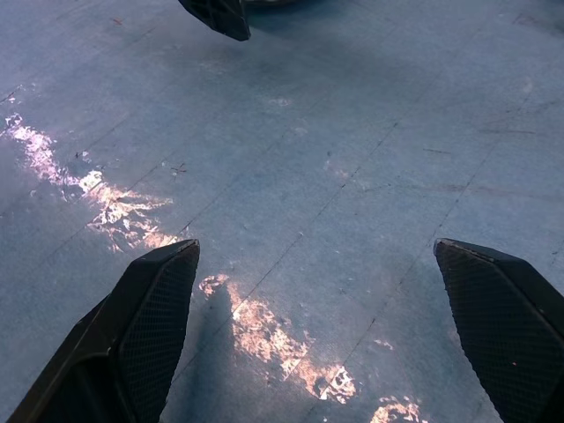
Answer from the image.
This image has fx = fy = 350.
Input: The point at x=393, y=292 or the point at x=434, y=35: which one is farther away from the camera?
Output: point at x=434, y=35
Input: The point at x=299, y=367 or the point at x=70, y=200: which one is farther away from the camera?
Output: point at x=70, y=200
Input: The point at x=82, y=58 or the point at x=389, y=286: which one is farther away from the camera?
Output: point at x=82, y=58
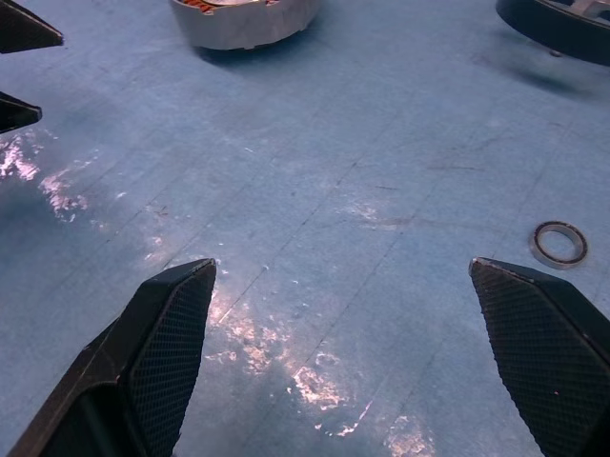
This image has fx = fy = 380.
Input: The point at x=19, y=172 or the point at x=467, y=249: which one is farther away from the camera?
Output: point at x=19, y=172
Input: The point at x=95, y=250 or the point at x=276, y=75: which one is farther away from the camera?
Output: point at x=276, y=75
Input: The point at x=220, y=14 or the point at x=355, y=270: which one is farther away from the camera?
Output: point at x=220, y=14
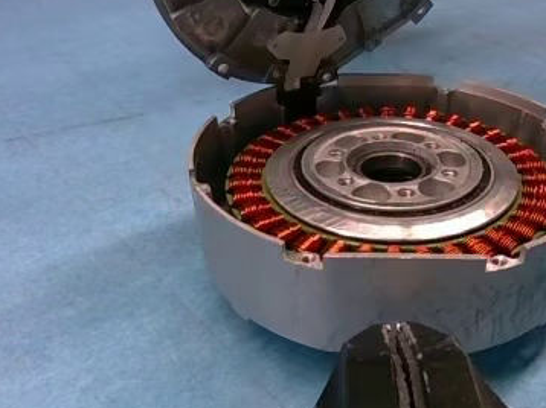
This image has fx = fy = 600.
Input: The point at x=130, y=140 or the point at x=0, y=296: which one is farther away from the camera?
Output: point at x=130, y=140
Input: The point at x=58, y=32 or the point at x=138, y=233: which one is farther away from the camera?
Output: point at x=58, y=32
